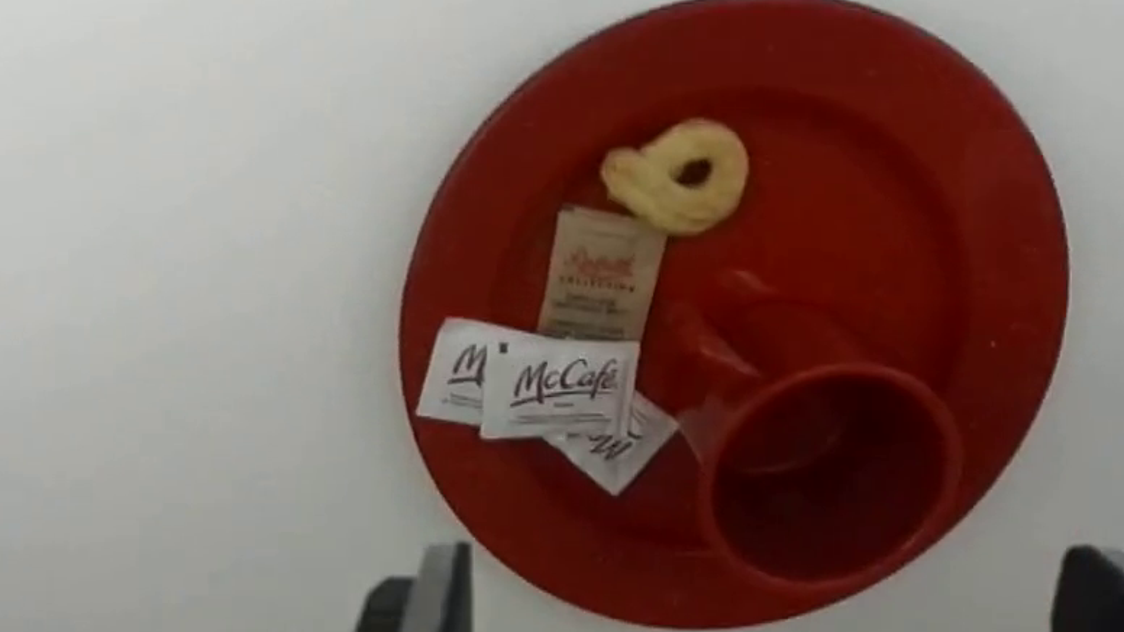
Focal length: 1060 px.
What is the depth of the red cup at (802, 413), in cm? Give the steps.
Real size ≈ 12.7 cm
Edges: (745, 276), (872, 581)
Apparent size = √((872 − 745)² + (581 − 276)²) = 330 px
Distance from the camera = focal length × real size ÷ apparent size = 1060 × 12.7 ÷ 330 = 40.8 cm
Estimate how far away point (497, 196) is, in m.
0.385
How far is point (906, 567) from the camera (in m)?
0.483
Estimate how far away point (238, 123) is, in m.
0.383
